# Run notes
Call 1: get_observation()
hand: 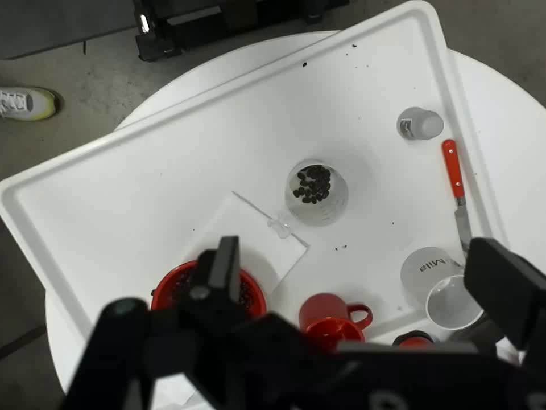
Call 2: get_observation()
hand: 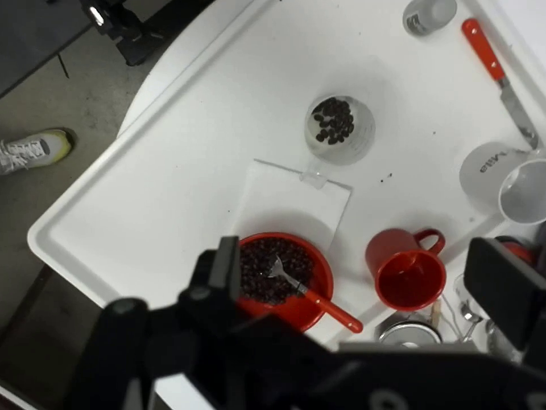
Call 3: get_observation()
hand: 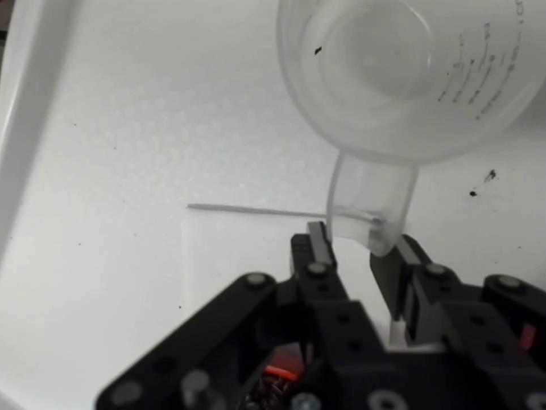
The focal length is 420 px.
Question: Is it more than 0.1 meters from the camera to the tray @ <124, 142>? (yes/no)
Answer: yes

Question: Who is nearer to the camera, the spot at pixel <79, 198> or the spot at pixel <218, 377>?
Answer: Comparing how far the spot at pixel <79, 198> and the spot at pixel <218, 377> are from the camera, the nearer is the spot at pixel <218, 377>.

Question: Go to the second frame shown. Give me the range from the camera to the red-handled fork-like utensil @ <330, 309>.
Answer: From the lens, the red-handled fork-like utensil @ <330, 309> is about 0.55 meters away.

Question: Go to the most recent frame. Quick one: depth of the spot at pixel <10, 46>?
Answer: The spot at pixel <10, 46> appears at a camera distance of 0.30 meters.

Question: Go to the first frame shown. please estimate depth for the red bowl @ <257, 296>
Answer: The distance from the camera to the red bowl @ <257, 296> is 0.62 meters.

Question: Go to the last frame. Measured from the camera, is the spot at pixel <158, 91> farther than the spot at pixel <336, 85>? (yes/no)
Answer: yes

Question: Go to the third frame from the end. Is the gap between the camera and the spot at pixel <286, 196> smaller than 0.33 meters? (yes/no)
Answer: no

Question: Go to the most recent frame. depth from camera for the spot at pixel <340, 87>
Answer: Looking through the camera, the spot at pixel <340, 87> is about 0.22 meters away.

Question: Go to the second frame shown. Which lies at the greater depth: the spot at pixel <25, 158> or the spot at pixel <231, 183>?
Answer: Between the spot at pixel <25, 158> and the spot at pixel <231, 183>, the greater distance from the camera belongs to the spot at pixel <25, 158>.

